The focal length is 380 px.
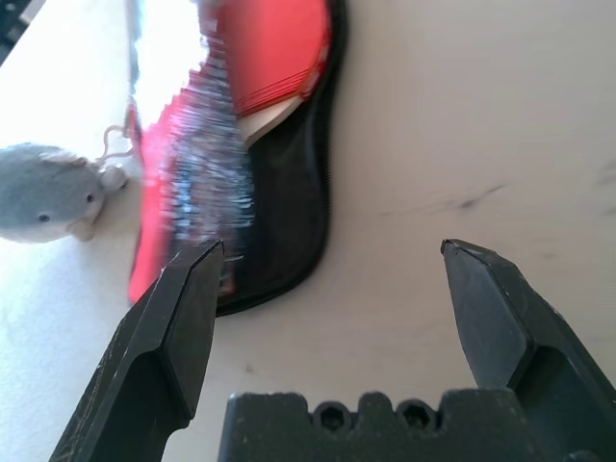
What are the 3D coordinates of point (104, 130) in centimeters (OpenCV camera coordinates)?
(-18.8, -9.6, 35.8)

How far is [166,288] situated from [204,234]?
89 mm

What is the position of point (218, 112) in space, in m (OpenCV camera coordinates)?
(-0.044, -0.062, 0.197)

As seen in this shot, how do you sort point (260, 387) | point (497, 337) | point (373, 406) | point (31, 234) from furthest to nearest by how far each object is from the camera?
1. point (31, 234)
2. point (260, 387)
3. point (497, 337)
4. point (373, 406)

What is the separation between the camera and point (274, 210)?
0.20 m

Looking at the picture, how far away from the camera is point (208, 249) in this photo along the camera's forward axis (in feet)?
0.35

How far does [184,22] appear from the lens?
8.42 inches

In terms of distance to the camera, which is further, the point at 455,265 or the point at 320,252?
the point at 320,252

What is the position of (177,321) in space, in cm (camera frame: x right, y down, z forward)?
(-2.7, 2.0, 8.2)

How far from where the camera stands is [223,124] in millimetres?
196

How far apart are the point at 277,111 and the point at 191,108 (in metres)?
0.05

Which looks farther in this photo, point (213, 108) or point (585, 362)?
point (213, 108)

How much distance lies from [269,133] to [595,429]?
194 mm

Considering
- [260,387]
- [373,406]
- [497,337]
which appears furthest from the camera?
[260,387]

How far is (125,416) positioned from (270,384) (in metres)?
0.11

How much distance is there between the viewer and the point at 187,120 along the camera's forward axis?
0.19m

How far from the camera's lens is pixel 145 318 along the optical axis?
0.08 meters

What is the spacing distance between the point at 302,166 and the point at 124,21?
1.287 ft

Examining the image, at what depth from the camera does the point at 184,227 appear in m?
0.18

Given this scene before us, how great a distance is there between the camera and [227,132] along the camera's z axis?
0.20m

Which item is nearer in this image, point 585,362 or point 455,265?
point 585,362

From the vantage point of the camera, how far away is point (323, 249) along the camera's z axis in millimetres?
181

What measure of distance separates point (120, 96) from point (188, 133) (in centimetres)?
22.9
